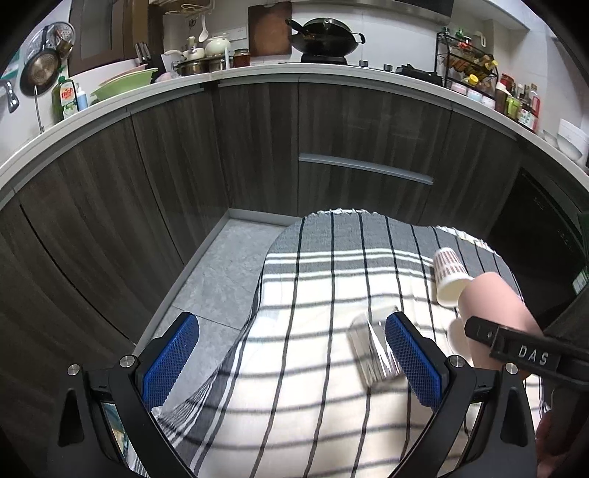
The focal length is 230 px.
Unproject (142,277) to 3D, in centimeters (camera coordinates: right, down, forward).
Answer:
(-51.4, 9.4, 65.5)

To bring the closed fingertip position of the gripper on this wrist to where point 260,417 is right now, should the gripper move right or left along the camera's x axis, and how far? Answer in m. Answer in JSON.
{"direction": "left", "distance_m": 0.038}

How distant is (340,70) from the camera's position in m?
0.597

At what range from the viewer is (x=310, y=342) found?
0.298 metres

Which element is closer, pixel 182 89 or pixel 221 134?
pixel 182 89

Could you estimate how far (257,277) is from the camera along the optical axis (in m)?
1.001

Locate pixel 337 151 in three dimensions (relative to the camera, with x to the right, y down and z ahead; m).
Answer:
(0.186, -0.401, 0.848)

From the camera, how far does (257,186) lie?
1072 millimetres

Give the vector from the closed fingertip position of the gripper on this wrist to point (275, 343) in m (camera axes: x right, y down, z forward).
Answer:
(-0.023, 0.096, 0.164)

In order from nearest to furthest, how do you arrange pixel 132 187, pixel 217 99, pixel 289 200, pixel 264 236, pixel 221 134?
pixel 132 187 < pixel 217 99 < pixel 221 134 < pixel 289 200 < pixel 264 236

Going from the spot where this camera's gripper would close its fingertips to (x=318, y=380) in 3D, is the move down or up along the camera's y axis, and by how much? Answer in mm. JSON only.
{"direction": "down", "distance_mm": 134}

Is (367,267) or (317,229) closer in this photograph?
(367,267)

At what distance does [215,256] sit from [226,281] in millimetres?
175

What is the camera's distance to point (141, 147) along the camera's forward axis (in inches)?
20.87

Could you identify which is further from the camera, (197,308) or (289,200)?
(289,200)

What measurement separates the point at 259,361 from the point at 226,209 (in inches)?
40.96

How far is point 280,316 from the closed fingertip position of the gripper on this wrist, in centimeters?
20.8

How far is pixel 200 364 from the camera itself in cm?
70.5

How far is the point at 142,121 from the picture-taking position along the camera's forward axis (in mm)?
493

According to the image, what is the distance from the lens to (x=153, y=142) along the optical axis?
1.874 ft

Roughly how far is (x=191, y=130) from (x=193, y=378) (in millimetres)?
935

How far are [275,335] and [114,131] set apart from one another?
64.6 cm

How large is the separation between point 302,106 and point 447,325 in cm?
84.4

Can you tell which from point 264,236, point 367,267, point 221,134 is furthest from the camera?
point 264,236

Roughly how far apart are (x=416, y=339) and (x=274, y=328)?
10.12 inches

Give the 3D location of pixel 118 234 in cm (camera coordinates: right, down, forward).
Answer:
(-51.0, -4.7, 52.2)

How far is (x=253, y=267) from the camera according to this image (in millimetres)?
1040
